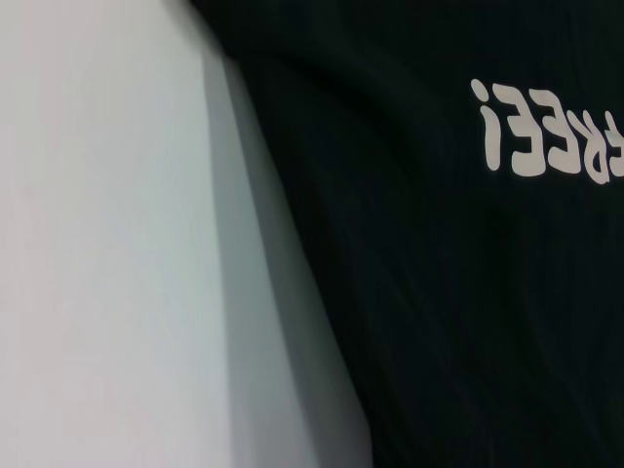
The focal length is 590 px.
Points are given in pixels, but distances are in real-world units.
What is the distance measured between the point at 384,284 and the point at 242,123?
8.0 cm

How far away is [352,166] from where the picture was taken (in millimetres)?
230

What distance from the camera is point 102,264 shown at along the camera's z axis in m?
0.170

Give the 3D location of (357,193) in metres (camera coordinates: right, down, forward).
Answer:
(0.020, -0.017, 0.228)

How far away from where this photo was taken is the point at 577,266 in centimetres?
32.2

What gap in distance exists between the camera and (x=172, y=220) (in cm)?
18.8

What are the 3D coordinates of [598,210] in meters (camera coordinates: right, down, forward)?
(0.173, -0.016, 0.355)

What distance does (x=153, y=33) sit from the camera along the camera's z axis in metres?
0.206

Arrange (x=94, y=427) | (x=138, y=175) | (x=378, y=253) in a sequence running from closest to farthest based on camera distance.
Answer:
(x=94, y=427), (x=138, y=175), (x=378, y=253)

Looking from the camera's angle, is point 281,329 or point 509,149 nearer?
point 281,329

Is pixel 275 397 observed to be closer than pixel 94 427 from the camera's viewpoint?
No

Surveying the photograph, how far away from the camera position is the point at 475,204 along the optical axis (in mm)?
277

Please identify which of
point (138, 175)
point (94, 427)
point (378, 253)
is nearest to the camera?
point (94, 427)

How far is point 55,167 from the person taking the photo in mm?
170

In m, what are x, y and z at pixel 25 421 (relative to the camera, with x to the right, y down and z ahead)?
(-0.068, 0.045, 0.146)

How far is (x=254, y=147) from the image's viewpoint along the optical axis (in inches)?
8.60

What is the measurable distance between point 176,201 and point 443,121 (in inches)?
5.56

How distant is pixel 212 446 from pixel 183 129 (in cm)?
10.2

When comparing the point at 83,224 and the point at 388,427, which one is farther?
the point at 388,427

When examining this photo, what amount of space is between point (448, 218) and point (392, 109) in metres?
0.055

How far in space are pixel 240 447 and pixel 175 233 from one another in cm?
6.8

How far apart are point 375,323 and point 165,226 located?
0.083 metres

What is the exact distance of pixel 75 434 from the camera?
15.2cm
